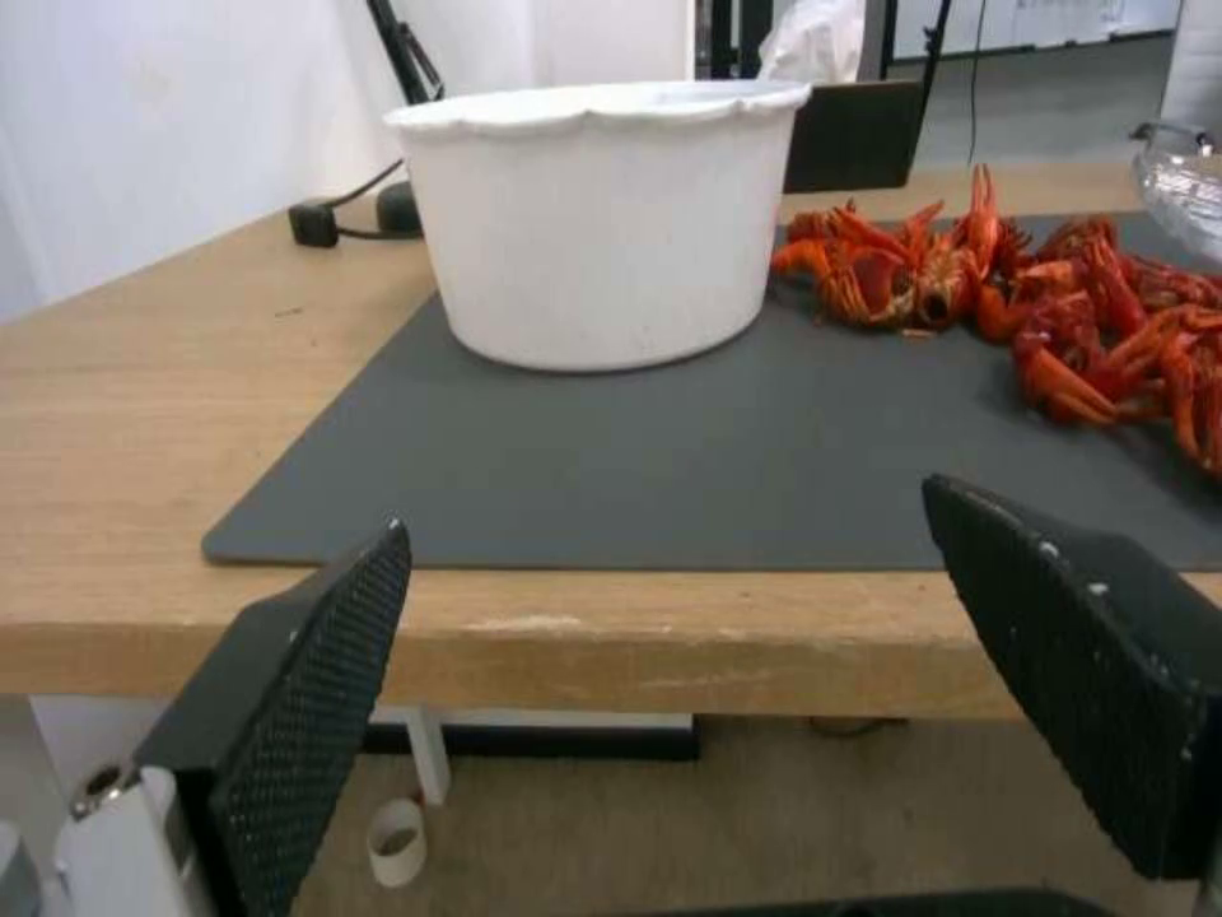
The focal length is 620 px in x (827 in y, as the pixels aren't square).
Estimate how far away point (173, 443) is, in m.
0.287
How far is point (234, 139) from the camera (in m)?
0.785
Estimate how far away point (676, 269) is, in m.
0.279
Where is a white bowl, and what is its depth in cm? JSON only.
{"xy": [600, 218], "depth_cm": 26.1}
